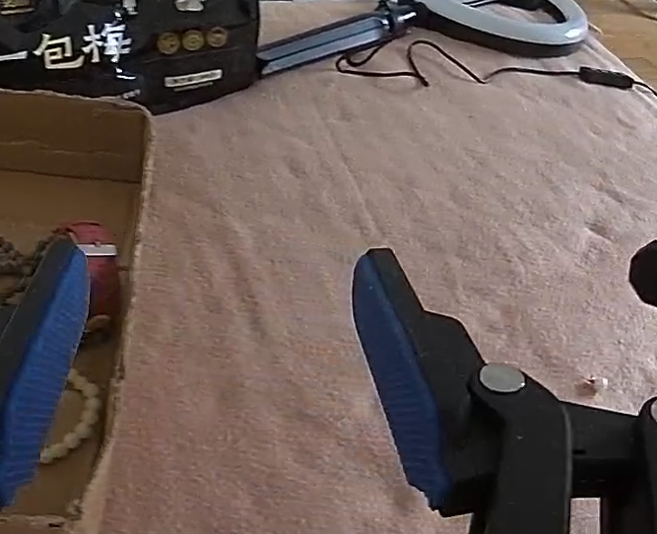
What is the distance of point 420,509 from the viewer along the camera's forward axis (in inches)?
11.15

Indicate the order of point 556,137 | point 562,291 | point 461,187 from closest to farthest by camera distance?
point 562,291
point 461,187
point 556,137

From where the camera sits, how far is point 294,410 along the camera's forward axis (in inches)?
11.98

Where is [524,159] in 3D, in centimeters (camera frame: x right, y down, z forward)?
(16.3, -8.0, 47.9)

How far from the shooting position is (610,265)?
41.0 centimetres

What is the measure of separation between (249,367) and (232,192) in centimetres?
13.4

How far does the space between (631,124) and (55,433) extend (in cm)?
55.7

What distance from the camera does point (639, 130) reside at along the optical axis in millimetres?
542

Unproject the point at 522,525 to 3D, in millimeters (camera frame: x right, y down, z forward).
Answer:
(23, 31, 64)

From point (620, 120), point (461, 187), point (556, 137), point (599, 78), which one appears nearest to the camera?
point (461, 187)

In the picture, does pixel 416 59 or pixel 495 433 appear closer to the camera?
pixel 495 433

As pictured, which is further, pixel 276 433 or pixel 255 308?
pixel 255 308

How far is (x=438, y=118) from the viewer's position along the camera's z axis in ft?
1.63

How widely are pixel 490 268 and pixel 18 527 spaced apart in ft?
1.01

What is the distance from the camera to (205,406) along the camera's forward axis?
0.973 ft

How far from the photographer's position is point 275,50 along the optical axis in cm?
48.8

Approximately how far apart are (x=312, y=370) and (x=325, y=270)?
7.2cm

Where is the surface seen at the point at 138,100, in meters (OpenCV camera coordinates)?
(-0.145, -0.126, 0.435)

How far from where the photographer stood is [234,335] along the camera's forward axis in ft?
1.07

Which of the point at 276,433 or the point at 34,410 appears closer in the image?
the point at 34,410

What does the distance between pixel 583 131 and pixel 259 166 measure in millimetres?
309

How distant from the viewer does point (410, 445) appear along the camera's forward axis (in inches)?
3.51

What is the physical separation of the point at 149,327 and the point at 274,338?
0.221ft
